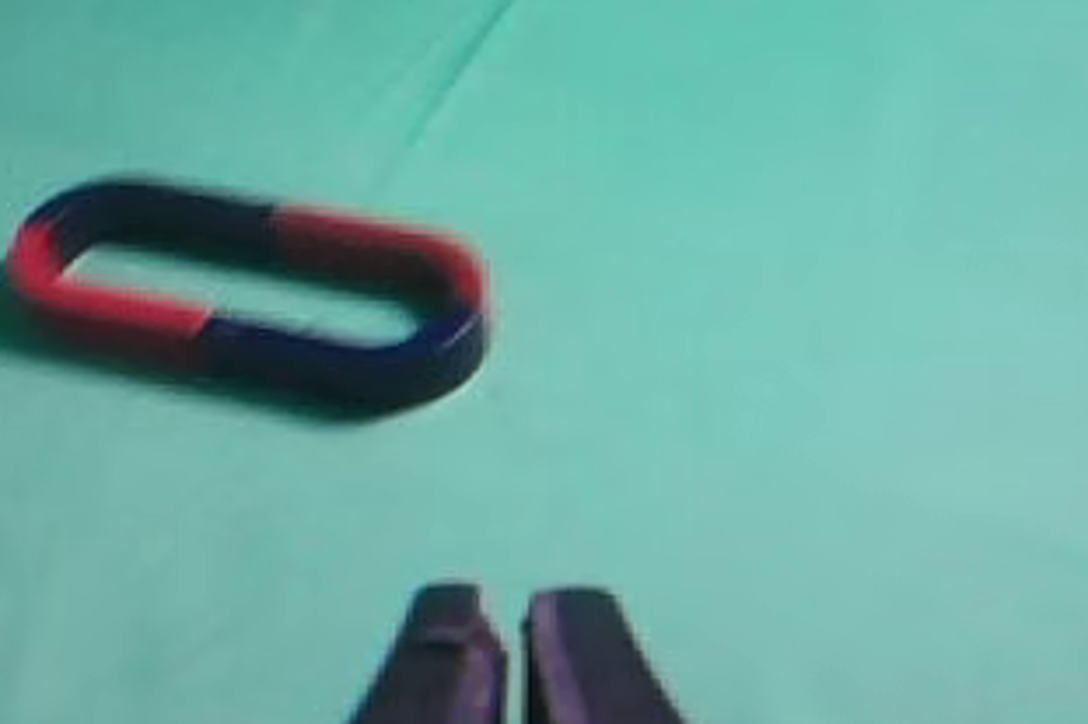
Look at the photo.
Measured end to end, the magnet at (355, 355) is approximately 161 mm.
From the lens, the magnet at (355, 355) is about 506 mm away.
